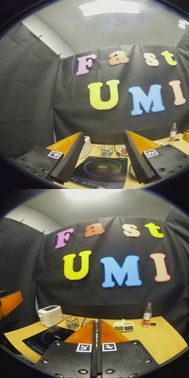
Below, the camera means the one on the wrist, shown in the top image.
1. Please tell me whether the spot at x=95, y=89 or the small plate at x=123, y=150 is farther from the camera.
spot at x=95, y=89
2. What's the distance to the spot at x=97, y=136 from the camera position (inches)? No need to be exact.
32
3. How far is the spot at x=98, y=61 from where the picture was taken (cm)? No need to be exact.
105
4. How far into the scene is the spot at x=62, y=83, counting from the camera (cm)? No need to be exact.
112
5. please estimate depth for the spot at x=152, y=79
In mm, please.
752
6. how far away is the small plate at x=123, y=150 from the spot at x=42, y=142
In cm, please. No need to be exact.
86
